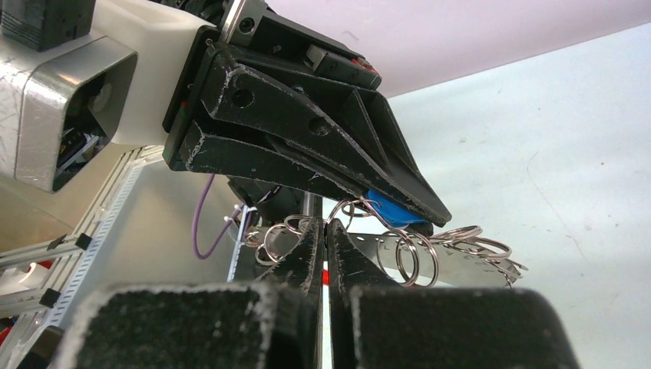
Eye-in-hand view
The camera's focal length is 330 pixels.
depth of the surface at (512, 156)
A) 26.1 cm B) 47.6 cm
B
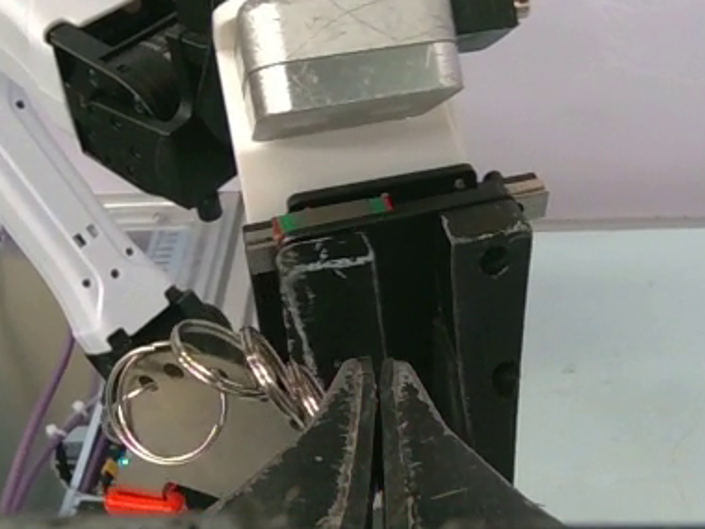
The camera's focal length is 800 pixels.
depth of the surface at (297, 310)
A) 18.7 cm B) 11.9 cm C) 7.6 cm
A
